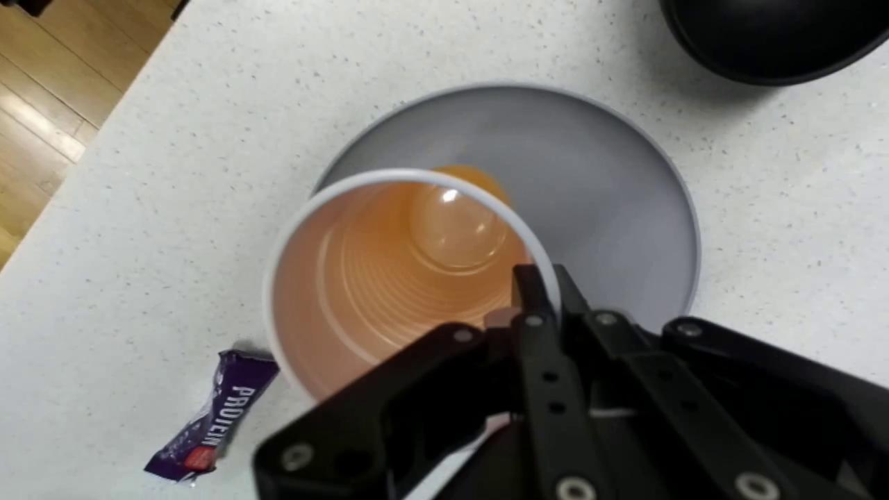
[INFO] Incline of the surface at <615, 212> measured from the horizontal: 1°
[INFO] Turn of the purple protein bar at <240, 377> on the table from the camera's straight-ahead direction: 33°
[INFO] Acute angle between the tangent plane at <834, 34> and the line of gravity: 24°
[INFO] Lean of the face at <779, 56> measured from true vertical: 30°
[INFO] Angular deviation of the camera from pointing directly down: 27°
